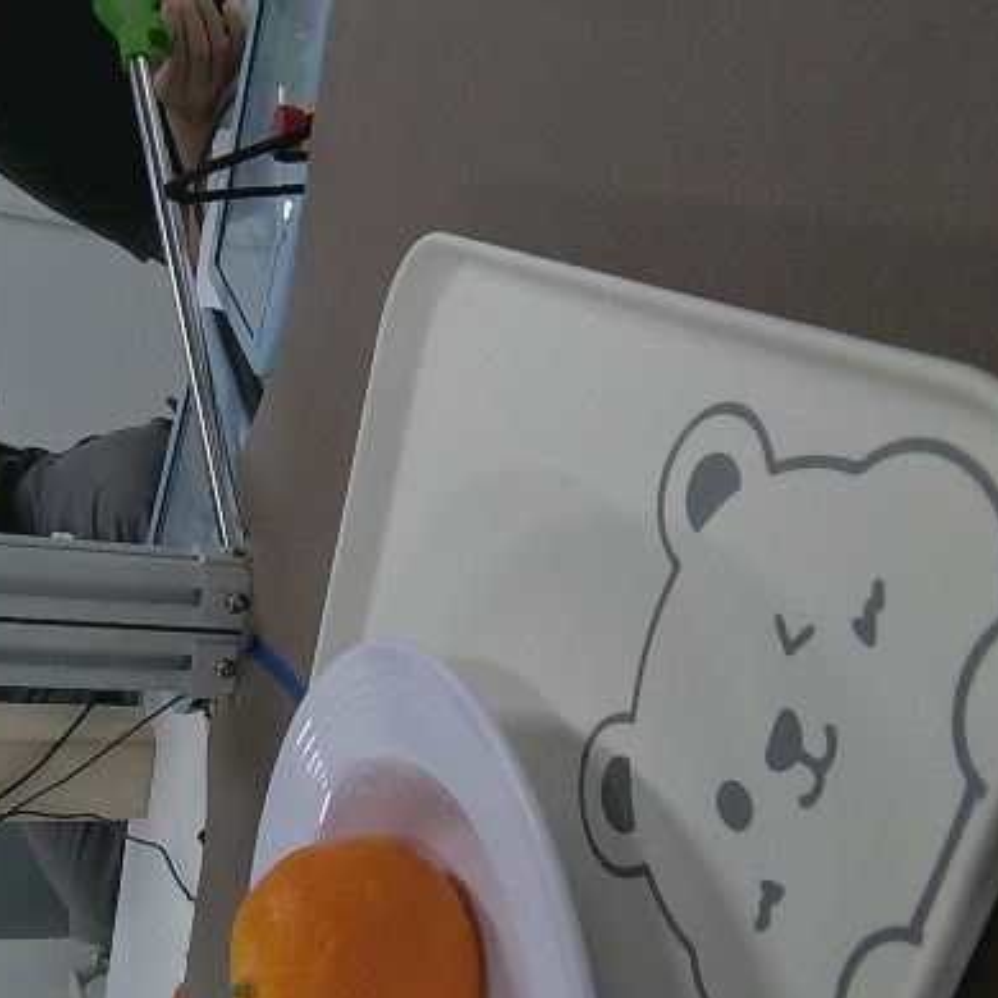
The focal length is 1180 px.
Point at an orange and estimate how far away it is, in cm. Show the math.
Position in the image: (356, 960)
Edges: (231, 978), (482, 978)
Size in pixels = 482 − 231 = 251 px
Physical size ≈ 6.0 cm
Distance = focal length × physical size ÷ size in pixels = 1180 × 6.0 ÷ 251 = 28.2 cm
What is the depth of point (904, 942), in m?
0.184
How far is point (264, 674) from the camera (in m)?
0.506
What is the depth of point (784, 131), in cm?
22.7
